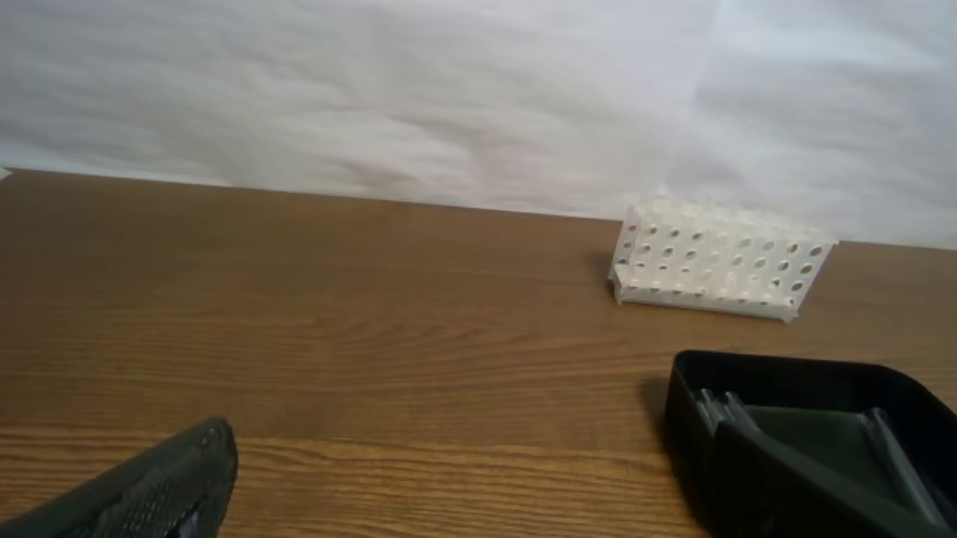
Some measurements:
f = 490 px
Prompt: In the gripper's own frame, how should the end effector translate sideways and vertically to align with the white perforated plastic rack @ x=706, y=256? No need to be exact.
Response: right 22 centimetres and down 12 centimetres

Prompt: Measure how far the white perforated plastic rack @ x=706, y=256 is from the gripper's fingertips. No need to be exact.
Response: 44 centimetres

